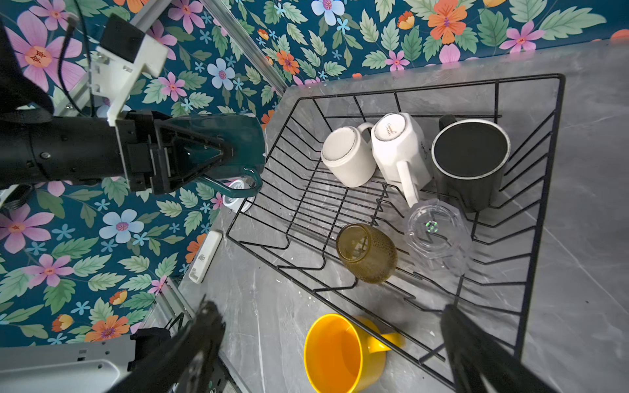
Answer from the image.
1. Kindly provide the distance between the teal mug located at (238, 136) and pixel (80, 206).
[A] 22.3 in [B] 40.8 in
A
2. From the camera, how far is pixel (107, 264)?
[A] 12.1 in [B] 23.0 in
B
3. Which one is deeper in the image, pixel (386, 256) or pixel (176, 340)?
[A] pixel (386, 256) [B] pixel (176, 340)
A
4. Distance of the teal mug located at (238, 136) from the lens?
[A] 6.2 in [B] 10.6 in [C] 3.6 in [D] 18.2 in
B
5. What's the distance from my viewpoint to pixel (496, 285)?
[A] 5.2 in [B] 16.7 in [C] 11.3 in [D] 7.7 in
C
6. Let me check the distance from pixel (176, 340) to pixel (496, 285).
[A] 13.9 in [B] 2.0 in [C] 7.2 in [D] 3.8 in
A
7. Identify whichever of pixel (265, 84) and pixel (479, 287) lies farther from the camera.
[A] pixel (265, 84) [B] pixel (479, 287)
A
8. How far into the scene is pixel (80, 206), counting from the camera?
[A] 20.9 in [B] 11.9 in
A
